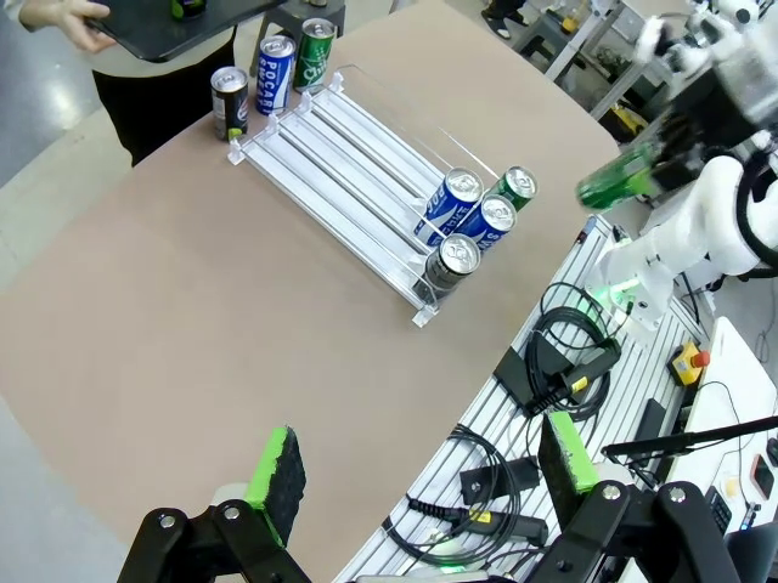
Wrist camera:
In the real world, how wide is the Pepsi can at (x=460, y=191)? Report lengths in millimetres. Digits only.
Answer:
51
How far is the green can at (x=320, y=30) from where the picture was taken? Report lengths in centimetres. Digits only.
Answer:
57.8
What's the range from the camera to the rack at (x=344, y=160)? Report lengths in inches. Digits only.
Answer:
25.9
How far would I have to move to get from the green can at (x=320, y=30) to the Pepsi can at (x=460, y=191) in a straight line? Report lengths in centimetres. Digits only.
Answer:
33.6
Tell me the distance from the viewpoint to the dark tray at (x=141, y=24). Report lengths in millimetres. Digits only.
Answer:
451
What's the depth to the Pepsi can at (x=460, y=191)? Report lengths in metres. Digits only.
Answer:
0.529
